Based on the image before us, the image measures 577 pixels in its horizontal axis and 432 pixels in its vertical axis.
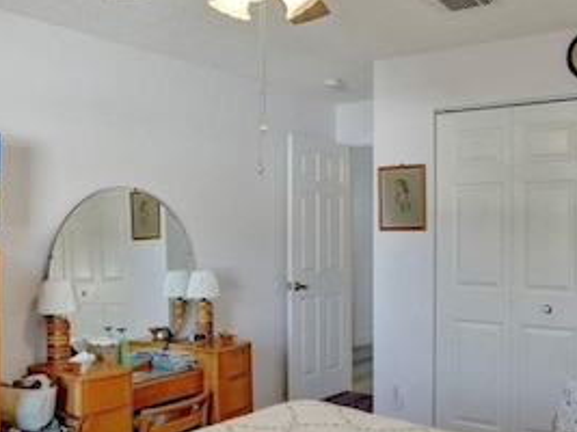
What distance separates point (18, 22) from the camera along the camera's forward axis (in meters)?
3.35

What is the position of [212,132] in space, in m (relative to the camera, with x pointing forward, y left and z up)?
(4.41, 0.52, 0.57)

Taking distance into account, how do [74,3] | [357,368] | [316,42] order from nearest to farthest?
[74,3] → [316,42] → [357,368]

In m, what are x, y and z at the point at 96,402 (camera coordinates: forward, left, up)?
(3.14, 0.96, -0.94)

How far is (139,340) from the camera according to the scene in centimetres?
386

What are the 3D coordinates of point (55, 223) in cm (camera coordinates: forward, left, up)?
(349, 128, -5)

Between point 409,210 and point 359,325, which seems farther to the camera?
point 359,325

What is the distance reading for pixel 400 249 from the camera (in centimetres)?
415

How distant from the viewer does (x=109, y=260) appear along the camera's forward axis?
3.71 meters

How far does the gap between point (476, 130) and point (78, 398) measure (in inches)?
108

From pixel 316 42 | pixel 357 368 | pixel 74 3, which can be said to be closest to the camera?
pixel 74 3

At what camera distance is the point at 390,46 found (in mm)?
3896

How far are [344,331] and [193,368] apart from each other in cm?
177

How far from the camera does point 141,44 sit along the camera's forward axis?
3.84m

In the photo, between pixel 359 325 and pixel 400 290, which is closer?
pixel 400 290

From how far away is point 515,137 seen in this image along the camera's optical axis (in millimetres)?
3747

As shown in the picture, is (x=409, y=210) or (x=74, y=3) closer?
(x=74, y=3)

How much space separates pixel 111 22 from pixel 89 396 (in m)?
1.96

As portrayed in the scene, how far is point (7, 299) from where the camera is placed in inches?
128

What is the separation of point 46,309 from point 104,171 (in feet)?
2.98

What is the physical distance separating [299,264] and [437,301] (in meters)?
1.23

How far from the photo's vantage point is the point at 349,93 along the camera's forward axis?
5.06 meters

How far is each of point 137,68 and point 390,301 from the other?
2194 mm
